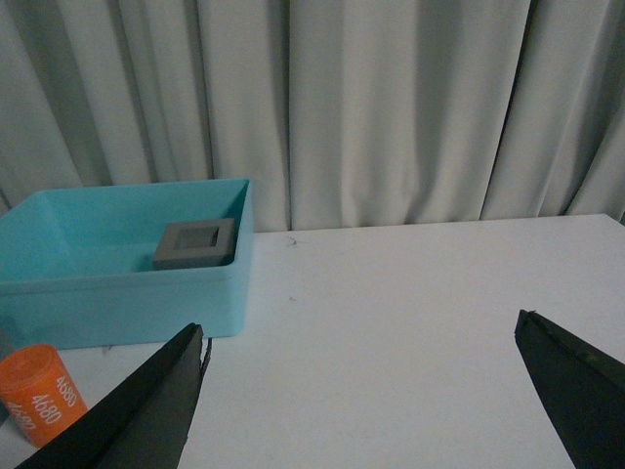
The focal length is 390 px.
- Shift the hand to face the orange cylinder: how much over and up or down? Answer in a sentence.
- For a straight-on approach to the orange cylinder, shift the end effector 225 mm to the left and 191 mm down.
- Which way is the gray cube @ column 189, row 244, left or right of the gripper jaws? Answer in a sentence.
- The gray cube @ column 189, row 244 is positioned to the gripper's left.
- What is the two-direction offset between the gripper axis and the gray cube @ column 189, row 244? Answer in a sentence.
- To line the gripper up with the gray cube @ column 189, row 244 in its own frame, it should move 158 mm to the left and 171 mm down.
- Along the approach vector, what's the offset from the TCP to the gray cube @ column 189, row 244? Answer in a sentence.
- The forward offset of the gray cube @ column 189, row 244 from the gripper's fingertips along the gripper's axis is 327 mm.
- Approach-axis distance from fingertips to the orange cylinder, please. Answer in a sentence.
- Along the tool axis, the orange cylinder sits beyond the tool tip by 125 mm.
